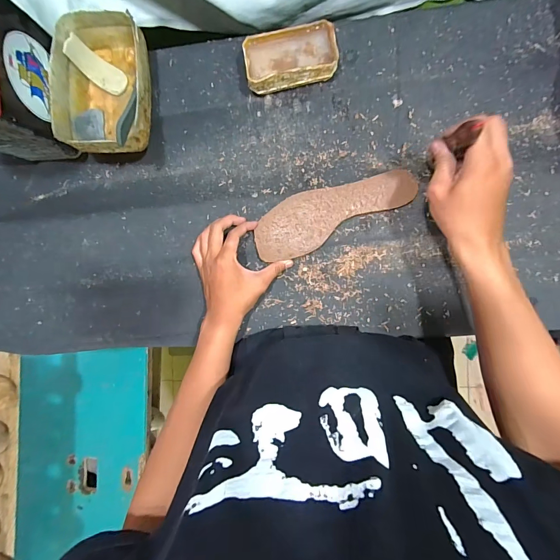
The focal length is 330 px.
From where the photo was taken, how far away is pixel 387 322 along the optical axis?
0.487m

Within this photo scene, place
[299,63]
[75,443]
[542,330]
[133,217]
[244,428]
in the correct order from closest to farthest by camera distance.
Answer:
[244,428], [542,330], [299,63], [133,217], [75,443]

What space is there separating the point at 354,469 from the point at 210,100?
0.494 m

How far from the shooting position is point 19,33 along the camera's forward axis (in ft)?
1.240

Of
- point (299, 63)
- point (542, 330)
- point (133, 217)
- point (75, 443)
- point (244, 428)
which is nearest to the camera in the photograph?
point (244, 428)

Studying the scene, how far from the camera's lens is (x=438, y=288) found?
481mm

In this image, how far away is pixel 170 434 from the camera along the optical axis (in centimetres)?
38.8

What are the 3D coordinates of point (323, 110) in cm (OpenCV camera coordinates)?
(6.5, -25.6, 48.3)

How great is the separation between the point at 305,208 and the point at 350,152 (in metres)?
0.117

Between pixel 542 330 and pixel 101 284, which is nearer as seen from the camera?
pixel 542 330

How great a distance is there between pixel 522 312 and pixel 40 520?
1.169 metres

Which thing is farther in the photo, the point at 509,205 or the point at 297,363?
the point at 509,205

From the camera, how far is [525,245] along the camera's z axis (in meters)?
0.475

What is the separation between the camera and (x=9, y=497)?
573 millimetres

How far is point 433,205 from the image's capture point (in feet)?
1.230

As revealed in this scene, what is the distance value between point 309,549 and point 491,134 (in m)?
0.385

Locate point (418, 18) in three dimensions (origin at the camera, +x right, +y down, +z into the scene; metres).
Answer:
(0.196, -0.371, 0.457)

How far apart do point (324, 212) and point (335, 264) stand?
0.079 metres

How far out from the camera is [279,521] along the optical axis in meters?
0.202

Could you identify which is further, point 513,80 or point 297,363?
point 513,80

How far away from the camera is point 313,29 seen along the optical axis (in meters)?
0.436

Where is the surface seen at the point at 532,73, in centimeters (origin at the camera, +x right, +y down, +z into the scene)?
(35.3, -29.1, 46.4)

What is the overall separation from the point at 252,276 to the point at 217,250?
0.061 m
